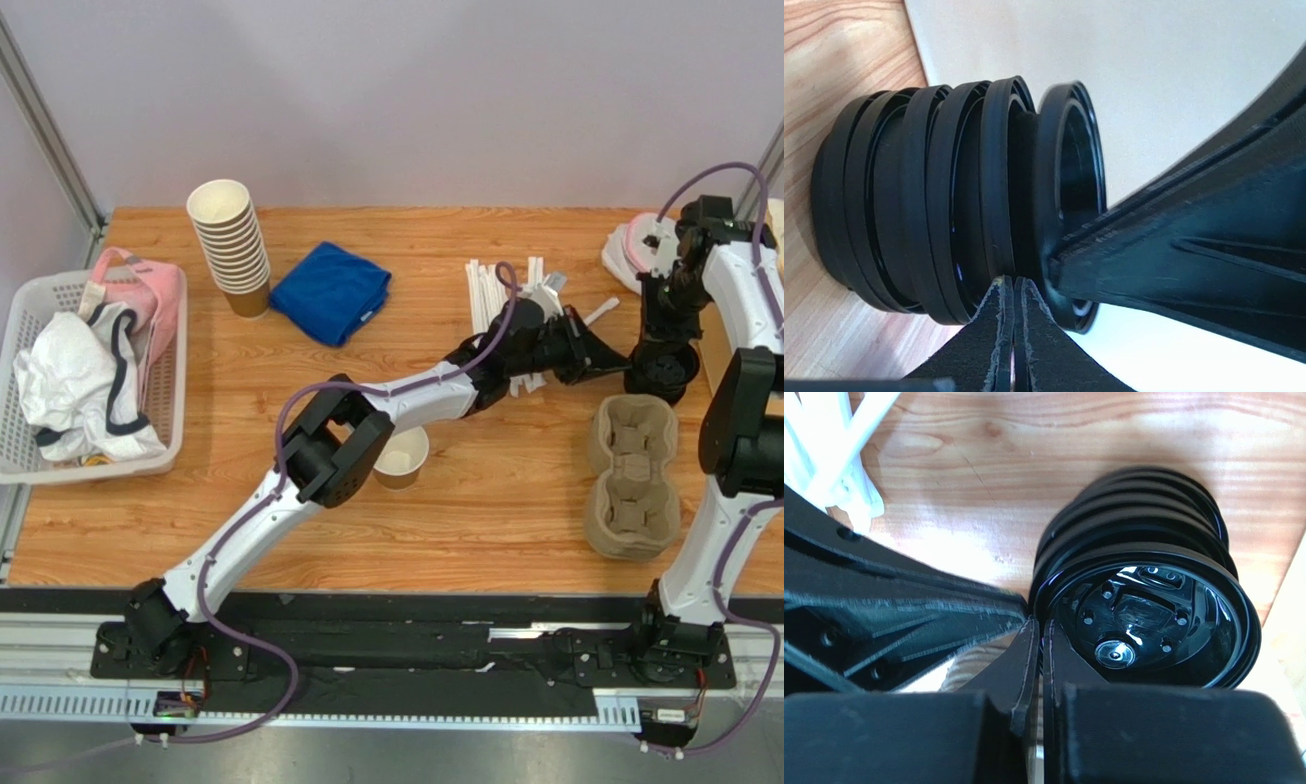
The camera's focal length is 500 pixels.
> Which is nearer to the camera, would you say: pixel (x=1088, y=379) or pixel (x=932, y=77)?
In the comparison between pixel (x=1088, y=379) and pixel (x=932, y=77), the closer to the camera is pixel (x=1088, y=379).
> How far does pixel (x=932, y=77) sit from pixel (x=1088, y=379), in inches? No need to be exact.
Measured in 3D, the distance from pixel (x=1088, y=379) to pixel (x=932, y=77) is 9 inches.
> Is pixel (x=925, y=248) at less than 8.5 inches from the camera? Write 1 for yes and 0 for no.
1
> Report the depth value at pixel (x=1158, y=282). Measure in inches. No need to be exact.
Looking through the camera, pixel (x=1158, y=282) is about 6 inches away.
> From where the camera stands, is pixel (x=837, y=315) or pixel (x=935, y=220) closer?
Depth-wise, of pixel (x=837, y=315) and pixel (x=935, y=220), the nearer is pixel (x=935, y=220).
